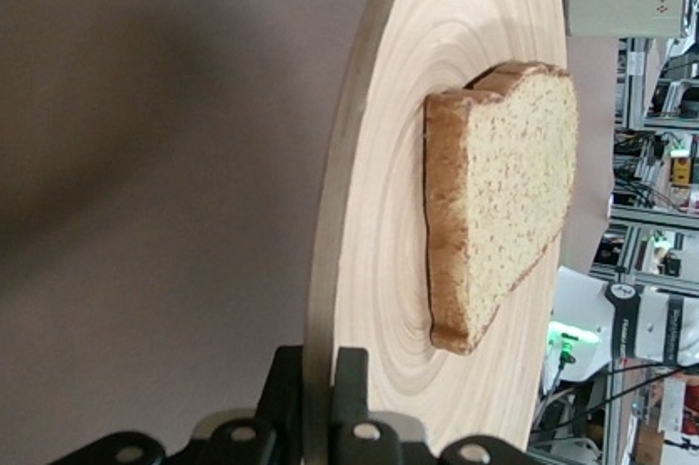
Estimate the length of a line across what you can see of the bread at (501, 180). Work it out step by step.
Physical size ~ 10.3 cm
Edge pixels: (501, 66), (501, 300)
Size in pixels = 300 - 66 = 234 px
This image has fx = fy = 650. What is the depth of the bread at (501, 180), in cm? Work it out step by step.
Distance from the camera = focal length * physical size / size in pixels = 650 * 10.3 / 234 = 28.6 cm
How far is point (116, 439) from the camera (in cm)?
11.2
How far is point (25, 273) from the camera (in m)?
0.242
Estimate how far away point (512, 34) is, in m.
0.298
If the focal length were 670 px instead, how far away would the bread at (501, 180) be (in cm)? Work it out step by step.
Distance from the camera = focal length * physical size / size in pixels = 670 * 10.3 / 234 = 29.5 cm
